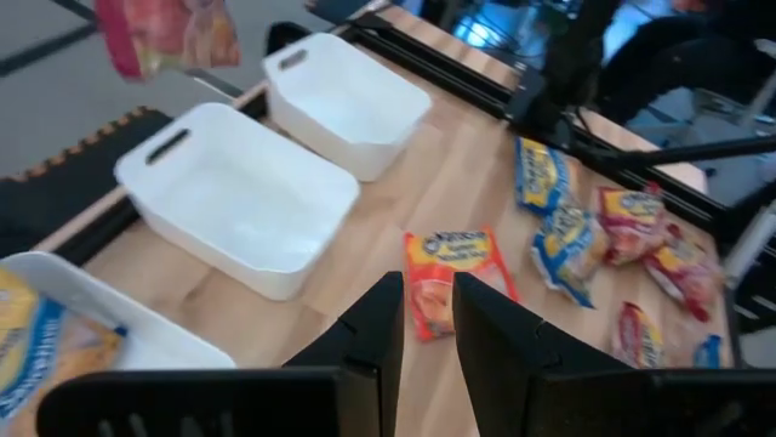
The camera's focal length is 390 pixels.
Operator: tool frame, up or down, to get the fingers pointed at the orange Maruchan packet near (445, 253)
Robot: Go down.
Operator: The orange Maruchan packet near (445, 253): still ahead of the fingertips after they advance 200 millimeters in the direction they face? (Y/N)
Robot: Y
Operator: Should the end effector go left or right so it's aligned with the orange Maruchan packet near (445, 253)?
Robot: That's right.
